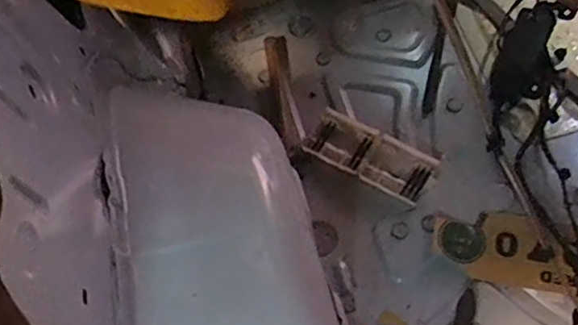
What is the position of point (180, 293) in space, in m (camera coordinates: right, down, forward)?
(-0.088, 0.106, 0.486)

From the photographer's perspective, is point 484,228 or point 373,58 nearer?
point 484,228

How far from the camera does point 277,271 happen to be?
536 millimetres

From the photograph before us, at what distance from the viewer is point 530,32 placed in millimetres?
934

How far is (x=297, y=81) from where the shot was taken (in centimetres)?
103.6

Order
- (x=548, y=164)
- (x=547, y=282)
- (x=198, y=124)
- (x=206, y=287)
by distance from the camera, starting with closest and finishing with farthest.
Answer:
(x=206, y=287) → (x=198, y=124) → (x=547, y=282) → (x=548, y=164)

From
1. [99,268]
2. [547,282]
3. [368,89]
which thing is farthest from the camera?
[368,89]

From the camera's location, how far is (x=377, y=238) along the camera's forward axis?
903 mm

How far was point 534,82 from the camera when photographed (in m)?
0.94

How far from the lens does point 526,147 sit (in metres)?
0.94

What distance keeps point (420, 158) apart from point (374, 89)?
0.15m

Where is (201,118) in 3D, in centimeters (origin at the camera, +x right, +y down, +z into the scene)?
(-9.2, -4.6, 65.0)

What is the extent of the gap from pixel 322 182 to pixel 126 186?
1.534 feet

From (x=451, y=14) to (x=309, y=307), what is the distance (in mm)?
673

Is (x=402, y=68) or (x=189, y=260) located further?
(x=402, y=68)

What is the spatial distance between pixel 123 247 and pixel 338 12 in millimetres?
717

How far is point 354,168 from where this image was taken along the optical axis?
949mm

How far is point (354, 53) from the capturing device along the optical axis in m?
1.08

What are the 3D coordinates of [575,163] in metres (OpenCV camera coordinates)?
(0.445, 0.001, 0.907)

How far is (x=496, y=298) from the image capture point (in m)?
0.83

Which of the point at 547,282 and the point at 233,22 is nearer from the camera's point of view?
the point at 547,282

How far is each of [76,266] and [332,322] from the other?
0.23m

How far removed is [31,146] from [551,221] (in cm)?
73.8
